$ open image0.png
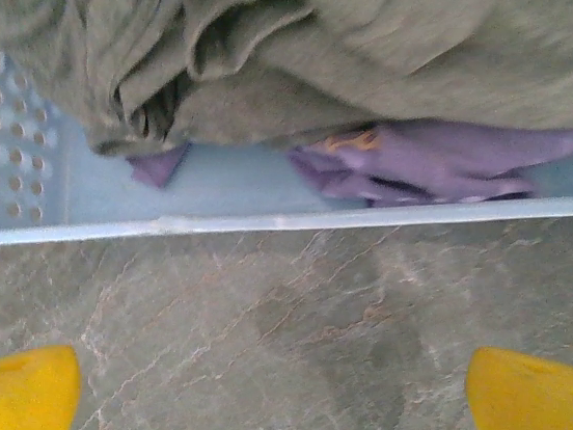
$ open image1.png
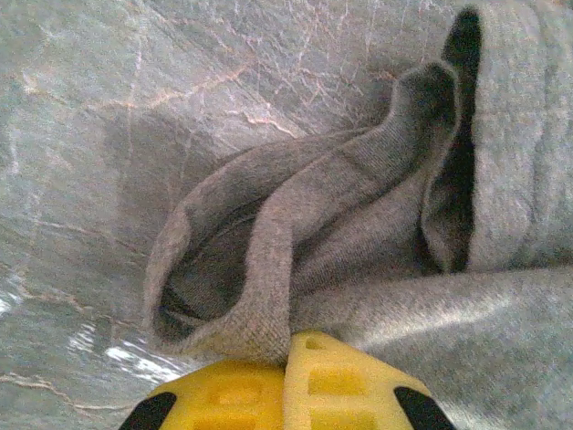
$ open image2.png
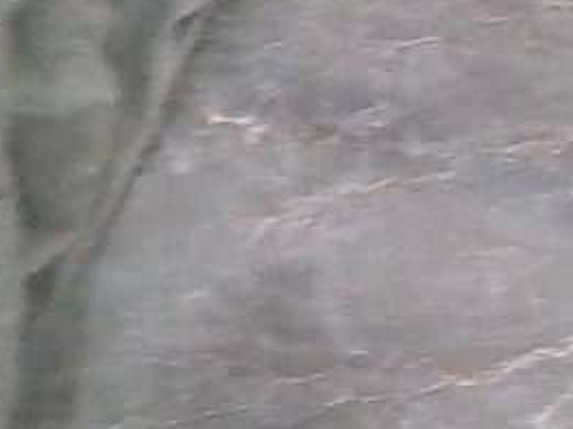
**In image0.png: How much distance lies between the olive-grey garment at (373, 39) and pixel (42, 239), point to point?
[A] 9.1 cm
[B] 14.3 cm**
[B]

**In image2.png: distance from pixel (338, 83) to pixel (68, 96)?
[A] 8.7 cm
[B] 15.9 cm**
[A]

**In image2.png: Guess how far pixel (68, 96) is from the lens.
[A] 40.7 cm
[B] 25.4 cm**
[B]

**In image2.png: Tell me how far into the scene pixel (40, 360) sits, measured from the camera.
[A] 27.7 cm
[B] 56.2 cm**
[A]

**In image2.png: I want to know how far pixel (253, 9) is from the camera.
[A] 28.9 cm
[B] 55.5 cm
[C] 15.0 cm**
[A]

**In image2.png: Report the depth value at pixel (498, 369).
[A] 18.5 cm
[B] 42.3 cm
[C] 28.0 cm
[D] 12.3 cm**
[C]

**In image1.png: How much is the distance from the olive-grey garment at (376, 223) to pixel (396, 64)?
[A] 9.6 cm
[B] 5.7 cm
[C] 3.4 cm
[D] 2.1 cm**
[B]

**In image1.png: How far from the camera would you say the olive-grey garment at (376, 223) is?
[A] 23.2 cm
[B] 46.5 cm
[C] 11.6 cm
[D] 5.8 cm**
[C]

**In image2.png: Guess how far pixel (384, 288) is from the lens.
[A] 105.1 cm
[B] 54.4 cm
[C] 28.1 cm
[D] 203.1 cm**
[C]

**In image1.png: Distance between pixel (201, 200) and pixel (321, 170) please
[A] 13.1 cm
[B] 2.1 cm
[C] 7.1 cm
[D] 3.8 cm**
[D]

